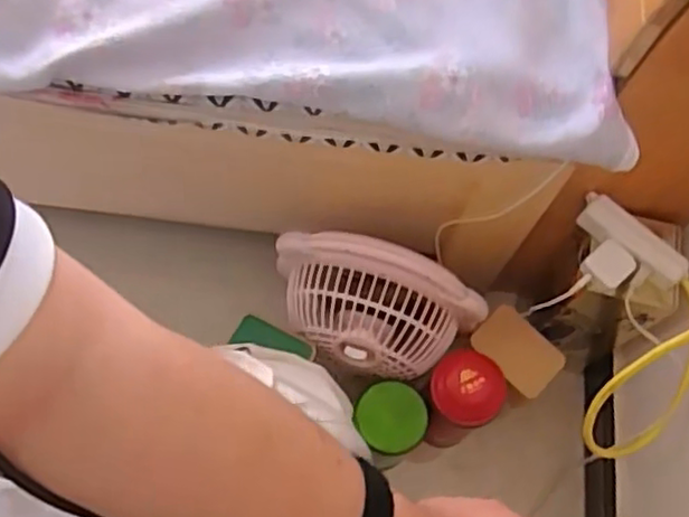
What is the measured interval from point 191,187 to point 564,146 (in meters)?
0.44

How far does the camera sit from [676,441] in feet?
2.90

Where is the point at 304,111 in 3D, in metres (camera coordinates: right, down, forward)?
(-0.034, -0.128, 0.645)

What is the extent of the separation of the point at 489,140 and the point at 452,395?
12.49 inches

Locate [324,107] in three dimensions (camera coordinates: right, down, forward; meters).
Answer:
(-0.017, -0.129, 0.630)

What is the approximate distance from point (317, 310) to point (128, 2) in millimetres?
373

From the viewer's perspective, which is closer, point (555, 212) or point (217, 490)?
point (217, 490)

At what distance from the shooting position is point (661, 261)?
0.74 m

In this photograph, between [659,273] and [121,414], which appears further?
[659,273]

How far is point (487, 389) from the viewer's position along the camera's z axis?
2.639ft

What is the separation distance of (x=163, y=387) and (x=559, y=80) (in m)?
0.45

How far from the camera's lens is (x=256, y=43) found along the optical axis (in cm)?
63.5

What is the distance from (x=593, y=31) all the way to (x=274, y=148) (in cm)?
31.3

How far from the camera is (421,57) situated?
619 mm

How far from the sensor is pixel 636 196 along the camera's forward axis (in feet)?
2.51

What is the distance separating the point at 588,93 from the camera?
0.61 metres

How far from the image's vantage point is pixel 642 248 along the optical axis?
0.74 meters

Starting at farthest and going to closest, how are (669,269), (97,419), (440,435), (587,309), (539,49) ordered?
(440,435)
(587,309)
(669,269)
(539,49)
(97,419)

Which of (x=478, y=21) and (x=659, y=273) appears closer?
(x=478, y=21)

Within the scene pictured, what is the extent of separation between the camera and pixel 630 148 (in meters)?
0.61

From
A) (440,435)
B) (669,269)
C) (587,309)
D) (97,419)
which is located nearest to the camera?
(97,419)

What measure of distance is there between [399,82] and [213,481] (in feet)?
1.25

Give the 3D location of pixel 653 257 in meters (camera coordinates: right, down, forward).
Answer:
(0.317, -0.001, 0.739)
